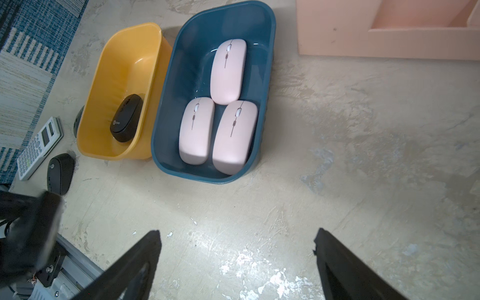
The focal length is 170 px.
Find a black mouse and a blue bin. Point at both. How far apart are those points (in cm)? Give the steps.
Black mouse: at (124, 124), depth ≈ 34.1 cm
Blue bin: at (244, 20), depth ≈ 26.6 cm
Difference across the image ≈ 27.9 cm
Depth difference = 34.1 − 26.6 = 7.5 cm
Distance = √(difference across the image² + depth difference²) = √(27.9² + 7.5²) = 28.9 cm
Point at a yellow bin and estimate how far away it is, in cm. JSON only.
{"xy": [132, 67], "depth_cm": 39.9}
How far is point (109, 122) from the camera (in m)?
0.37
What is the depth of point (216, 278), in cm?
24.5
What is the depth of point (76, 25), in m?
0.57
